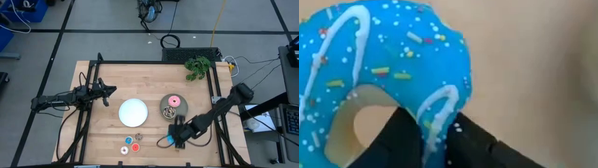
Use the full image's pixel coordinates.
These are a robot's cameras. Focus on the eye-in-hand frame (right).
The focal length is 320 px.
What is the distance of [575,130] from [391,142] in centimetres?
16.9

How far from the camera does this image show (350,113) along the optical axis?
0.092 metres

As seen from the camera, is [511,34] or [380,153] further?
[511,34]

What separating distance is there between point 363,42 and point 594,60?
17.4 cm

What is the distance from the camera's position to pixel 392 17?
0.283 feet

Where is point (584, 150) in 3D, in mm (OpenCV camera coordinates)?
(82, 40, 217)

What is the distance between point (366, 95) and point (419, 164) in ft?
0.096

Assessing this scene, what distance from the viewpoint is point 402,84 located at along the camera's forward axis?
87mm

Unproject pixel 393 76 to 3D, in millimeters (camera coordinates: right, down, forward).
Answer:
(-15, -2, 86)

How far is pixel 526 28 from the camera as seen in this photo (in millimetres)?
214

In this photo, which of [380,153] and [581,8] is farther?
[581,8]

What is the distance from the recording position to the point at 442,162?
3.29 inches

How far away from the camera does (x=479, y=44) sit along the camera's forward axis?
211 millimetres

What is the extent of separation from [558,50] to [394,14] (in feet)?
0.505

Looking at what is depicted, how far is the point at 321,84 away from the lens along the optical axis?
8.6cm

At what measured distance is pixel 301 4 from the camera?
0.194m
